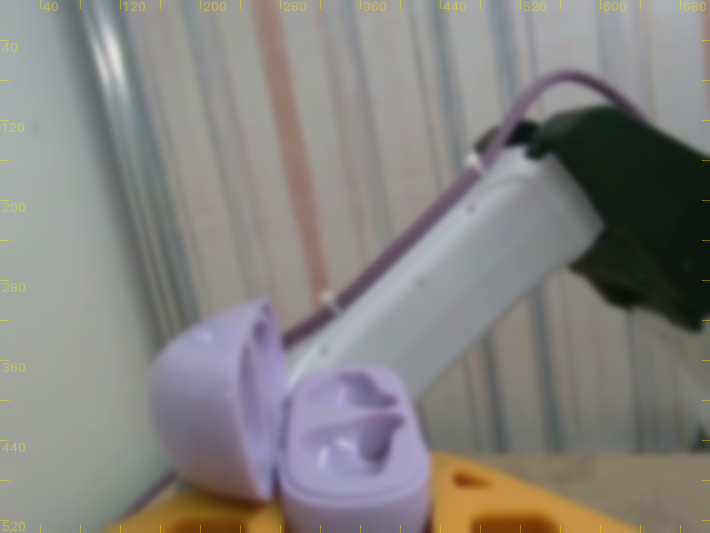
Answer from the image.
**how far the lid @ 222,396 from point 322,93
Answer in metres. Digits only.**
0.741

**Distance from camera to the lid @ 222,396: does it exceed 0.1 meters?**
no

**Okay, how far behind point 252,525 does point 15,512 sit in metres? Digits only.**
0.610

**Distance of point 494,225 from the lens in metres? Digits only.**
0.256

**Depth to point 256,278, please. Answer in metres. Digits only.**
0.855

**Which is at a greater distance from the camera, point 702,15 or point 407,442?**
point 702,15

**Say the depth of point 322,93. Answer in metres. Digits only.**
0.765

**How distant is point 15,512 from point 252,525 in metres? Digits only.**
0.782

